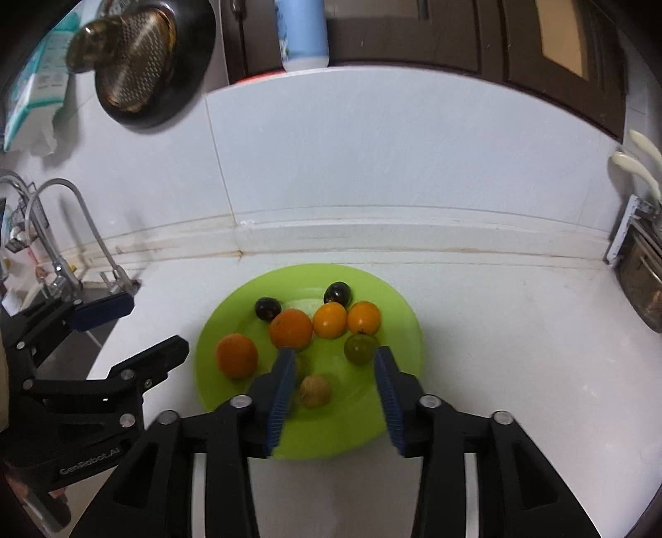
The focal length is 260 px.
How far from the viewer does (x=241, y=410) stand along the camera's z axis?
2.71 inches

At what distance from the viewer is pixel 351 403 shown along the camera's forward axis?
189 mm

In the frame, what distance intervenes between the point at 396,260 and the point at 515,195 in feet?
0.68

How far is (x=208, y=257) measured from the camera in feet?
1.24

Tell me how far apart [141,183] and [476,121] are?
1.623ft

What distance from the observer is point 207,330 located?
0.24 meters

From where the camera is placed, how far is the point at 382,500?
0.13 meters

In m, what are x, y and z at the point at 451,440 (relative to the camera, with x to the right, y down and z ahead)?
(0.032, 0.044, 0.056)

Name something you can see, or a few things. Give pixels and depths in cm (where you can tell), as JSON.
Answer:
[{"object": "blue-white bottle", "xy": [304, 32]}, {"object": "green fruit", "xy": [361, 349], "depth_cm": 21.0}, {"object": "strainer", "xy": [132, 54]}, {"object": "curved tap", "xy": [93, 227]}, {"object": "brown kiwi", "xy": [315, 391], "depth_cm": 18.2}, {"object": "green plate", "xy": [358, 421], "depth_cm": 17.1}]

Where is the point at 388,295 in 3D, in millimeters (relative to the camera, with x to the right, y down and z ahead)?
(56, 11, 260)

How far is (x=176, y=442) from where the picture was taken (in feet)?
0.17

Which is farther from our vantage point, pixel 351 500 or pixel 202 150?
pixel 202 150

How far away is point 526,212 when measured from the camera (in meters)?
0.29

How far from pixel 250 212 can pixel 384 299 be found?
0.739ft

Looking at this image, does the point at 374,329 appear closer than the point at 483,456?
No

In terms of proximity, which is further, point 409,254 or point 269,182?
point 409,254

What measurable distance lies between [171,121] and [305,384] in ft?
1.19

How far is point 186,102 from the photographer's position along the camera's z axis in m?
0.22
